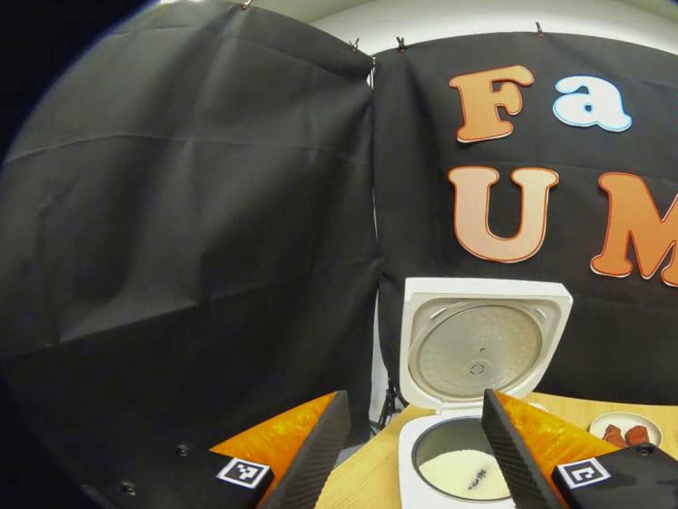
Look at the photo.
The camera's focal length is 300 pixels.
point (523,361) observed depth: 334 millimeters
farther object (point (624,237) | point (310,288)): point (310,288)
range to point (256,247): 709 millimeters
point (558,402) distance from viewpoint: 501 millimeters
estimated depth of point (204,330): 612 millimeters
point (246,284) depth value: 692 millimeters
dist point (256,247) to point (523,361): 635 millimeters
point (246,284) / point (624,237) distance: 970 millimeters
